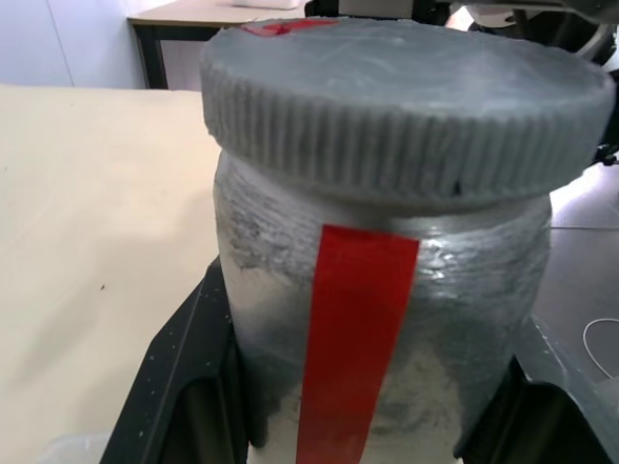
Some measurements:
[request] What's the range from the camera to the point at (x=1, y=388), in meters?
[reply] approximately 0.24 meters
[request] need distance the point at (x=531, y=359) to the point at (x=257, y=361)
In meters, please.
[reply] approximately 0.04 meters
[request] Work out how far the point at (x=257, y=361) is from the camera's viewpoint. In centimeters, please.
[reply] approximately 6 centimeters
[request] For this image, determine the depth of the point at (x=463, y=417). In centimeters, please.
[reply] approximately 6 centimeters
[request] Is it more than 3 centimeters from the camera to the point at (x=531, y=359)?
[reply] yes
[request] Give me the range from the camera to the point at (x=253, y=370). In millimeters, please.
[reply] approximately 62 millimeters
